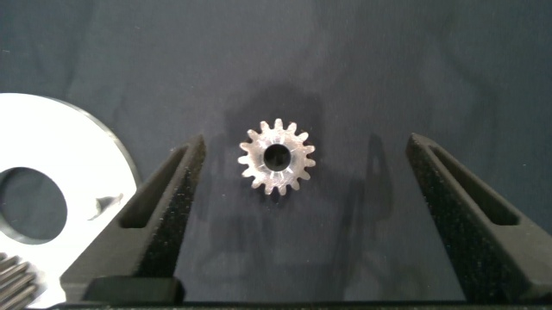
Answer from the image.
The spot at x=65, y=108 has a depth from the camera of 0.165 meters.
As far as I can tell, the spot at x=11, y=174 is 0.177 meters from the camera.
In the real scene, the spot at x=170, y=58 and the spot at x=379, y=275 are separated by 0.194 meters, point to point.
